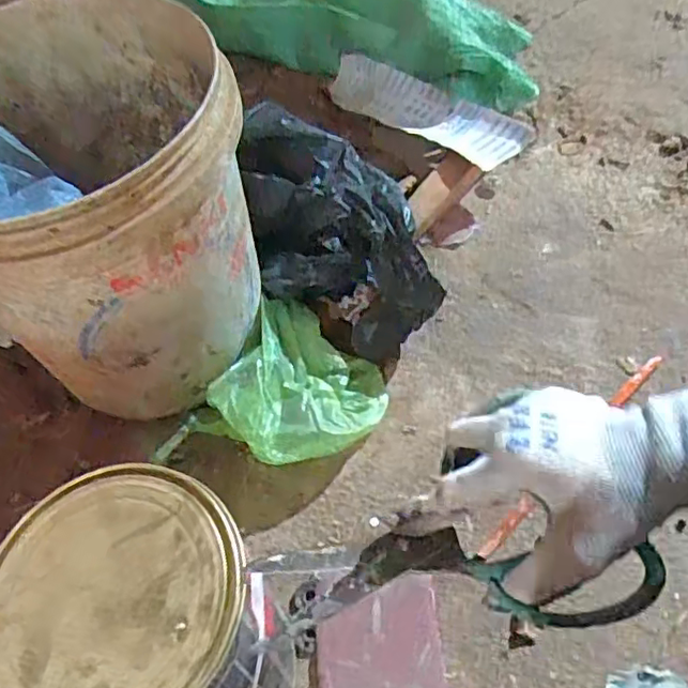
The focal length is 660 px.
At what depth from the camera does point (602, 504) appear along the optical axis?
1.108 feet

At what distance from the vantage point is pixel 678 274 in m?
0.80

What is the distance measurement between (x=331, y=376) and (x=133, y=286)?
23.1 centimetres

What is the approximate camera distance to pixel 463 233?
86.6cm

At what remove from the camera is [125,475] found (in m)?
0.45

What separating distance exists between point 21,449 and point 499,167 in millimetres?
689

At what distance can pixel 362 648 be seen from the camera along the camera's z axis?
565 millimetres

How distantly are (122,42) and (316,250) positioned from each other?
0.919 feet

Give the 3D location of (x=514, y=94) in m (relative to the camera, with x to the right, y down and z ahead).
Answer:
(0.249, -0.365, 0.958)

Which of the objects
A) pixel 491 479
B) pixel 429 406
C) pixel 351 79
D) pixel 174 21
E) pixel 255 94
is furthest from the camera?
pixel 255 94

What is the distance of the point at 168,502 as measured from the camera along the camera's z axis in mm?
437

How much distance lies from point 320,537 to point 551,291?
399mm

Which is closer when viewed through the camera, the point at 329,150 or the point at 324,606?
the point at 324,606

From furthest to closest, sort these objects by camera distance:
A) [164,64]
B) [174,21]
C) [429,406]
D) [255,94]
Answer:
[255,94] → [429,406] → [164,64] → [174,21]

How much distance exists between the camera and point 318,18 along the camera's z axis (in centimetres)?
106.3

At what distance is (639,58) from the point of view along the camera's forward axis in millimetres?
1070

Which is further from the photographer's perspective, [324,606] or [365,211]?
[365,211]

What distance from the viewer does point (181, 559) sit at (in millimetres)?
416

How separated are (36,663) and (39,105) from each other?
529mm

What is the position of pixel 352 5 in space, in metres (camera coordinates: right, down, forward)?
(0.013, -0.537, 1.028)

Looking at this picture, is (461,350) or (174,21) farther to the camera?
(461,350)

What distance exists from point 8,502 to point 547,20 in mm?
1118

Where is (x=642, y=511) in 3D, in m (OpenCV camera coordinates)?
(0.149, 0.083, 0.334)
